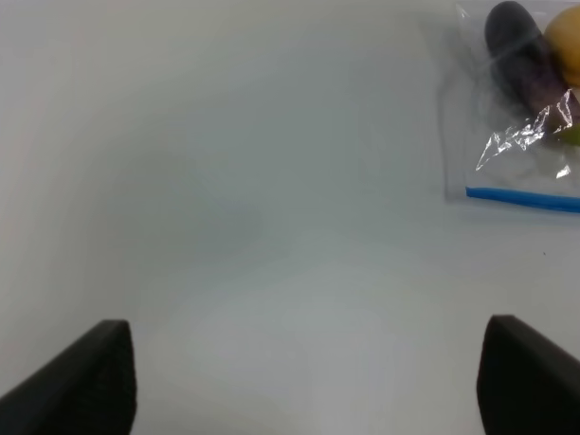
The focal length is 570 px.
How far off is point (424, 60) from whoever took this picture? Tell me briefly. 540 millimeters or so.
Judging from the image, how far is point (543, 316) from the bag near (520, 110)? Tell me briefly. It's about 203 millimeters.
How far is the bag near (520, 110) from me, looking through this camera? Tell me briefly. Around 502 millimeters.
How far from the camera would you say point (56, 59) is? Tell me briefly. About 521 millimeters.
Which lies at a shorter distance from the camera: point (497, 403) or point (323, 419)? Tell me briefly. Point (497, 403) is closer.
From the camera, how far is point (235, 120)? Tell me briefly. Around 482 millimeters.
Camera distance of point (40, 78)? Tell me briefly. I'd say 505 millimeters.
